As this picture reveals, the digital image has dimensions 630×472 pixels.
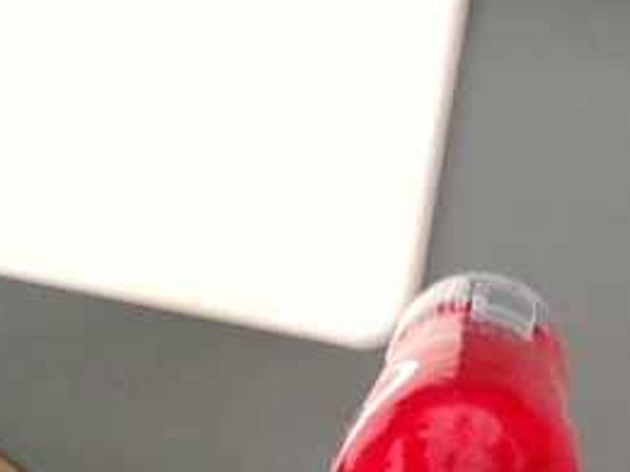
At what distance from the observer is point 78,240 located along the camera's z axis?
59.4cm

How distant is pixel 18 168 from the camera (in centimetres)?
59.5

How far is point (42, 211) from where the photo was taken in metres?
0.596

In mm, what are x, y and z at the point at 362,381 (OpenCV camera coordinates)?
(30, 87, 564)

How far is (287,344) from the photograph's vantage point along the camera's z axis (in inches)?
22.56

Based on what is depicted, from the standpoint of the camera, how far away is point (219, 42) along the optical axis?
552 mm

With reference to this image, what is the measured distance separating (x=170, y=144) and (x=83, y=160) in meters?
0.055

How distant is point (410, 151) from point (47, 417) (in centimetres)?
28.8

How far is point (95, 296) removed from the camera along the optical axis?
0.600 meters

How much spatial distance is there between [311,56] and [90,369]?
9.38 inches

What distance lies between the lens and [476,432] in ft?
0.494

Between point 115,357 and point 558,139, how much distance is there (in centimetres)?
30.1

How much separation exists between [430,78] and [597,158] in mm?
104

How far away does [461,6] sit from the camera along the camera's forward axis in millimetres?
514

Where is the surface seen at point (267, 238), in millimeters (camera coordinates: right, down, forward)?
(-26, 2, 563)

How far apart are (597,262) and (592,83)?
0.102 m

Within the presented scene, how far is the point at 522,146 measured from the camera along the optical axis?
0.518 metres

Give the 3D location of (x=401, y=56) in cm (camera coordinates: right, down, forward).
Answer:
(4.9, -10.1, 52.6)
